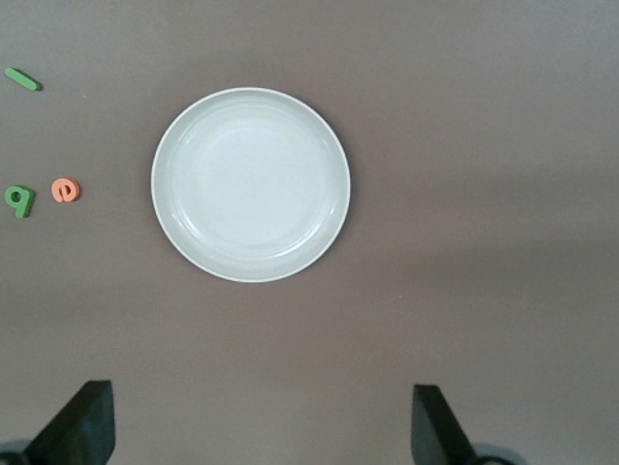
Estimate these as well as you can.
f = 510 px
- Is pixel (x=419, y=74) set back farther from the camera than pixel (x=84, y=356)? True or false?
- False.
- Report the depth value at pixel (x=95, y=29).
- About 48.0 centimeters.
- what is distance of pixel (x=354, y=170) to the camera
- About 52.5 centimeters.
